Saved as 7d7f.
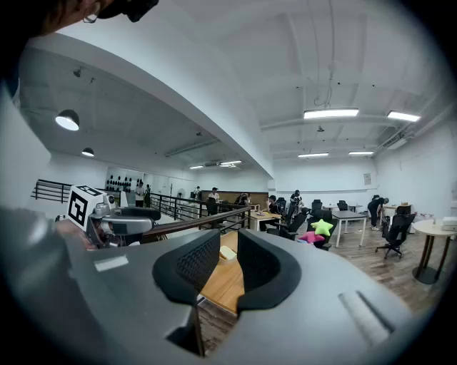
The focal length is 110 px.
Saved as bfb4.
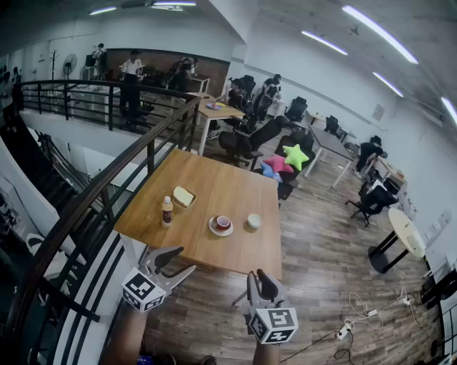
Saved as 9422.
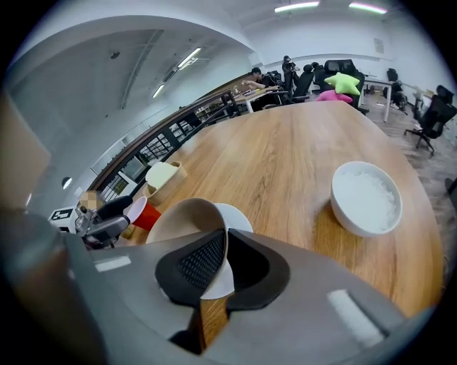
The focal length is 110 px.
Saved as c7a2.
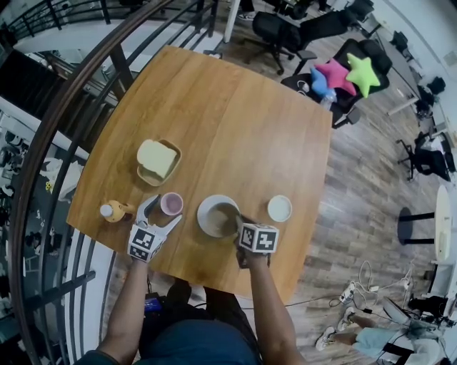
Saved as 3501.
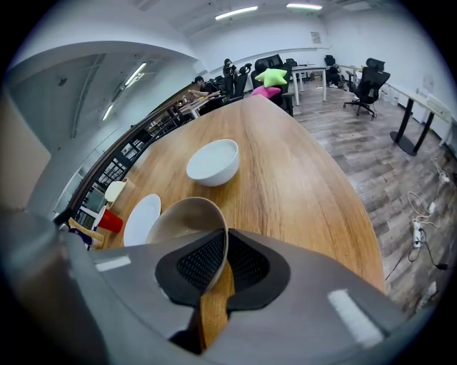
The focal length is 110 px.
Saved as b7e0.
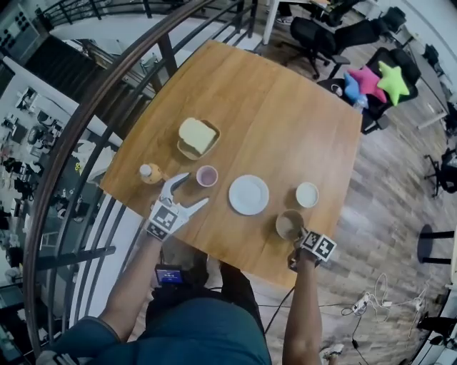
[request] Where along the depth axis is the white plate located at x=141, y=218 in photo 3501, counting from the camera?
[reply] 0.7 feet.
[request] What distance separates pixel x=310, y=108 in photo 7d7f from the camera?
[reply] 7.6 feet.
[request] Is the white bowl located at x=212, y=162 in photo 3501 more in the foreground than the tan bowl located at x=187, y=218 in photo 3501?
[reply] No.
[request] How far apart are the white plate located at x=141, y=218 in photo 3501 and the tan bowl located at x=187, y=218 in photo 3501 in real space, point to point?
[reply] 0.7 feet.
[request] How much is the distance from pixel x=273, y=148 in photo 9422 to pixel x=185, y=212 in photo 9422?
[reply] 0.9 feet.
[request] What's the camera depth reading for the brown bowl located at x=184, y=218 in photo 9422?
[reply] 0.4 feet.
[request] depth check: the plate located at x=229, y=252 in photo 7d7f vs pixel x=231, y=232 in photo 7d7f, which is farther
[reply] Pixel x=231, y=232 in photo 7d7f.
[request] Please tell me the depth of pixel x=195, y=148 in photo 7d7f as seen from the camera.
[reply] 16.2 feet.
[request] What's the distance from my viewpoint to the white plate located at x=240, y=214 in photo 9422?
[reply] 0.6 feet.
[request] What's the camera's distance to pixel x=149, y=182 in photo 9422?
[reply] 1.1 feet.
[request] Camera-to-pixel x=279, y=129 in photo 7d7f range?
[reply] 11.6 feet.
